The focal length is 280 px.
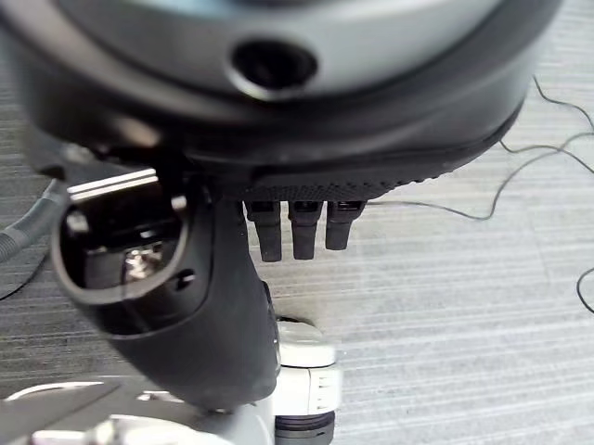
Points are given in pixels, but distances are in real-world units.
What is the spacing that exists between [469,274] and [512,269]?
102 millimetres

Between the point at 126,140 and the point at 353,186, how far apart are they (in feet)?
0.17

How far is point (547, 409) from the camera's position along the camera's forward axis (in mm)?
571

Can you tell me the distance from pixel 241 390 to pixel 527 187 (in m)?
0.84

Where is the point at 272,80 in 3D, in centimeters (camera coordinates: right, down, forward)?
(-0.4, -2.7, 4.9)

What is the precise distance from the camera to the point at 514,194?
2.199 feet

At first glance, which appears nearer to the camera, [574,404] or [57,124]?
[57,124]

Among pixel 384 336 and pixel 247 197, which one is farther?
pixel 384 336

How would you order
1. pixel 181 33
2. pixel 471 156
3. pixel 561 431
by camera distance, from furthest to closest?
pixel 561 431, pixel 471 156, pixel 181 33

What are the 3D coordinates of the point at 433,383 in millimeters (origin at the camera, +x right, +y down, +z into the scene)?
(287, 311, 583)

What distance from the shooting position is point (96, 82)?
0.145 ft

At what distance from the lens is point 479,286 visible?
0.62 meters

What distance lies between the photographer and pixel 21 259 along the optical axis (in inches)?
25.10

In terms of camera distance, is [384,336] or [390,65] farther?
[384,336]

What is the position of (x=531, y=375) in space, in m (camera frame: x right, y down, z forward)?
(0.496, 0.298, 0.586)

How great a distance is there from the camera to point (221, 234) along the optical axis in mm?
69

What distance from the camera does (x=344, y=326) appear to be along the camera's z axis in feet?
1.99

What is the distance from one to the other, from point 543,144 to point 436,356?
1.948 feet

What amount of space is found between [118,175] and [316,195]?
4.8 centimetres

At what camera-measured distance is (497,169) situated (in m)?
0.68

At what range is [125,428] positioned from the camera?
0.381ft

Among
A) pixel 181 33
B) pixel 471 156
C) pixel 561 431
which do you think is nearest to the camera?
pixel 181 33

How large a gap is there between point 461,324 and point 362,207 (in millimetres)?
623
